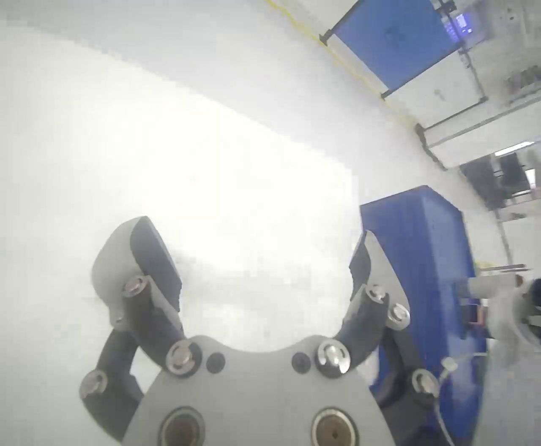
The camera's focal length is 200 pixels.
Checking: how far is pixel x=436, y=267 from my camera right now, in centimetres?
51.0
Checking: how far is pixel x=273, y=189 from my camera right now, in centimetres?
44.2
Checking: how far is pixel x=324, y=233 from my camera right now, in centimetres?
50.5
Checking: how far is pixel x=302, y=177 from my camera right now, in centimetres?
50.6
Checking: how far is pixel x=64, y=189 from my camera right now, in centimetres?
24.6
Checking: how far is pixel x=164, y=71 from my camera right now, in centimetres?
119.6
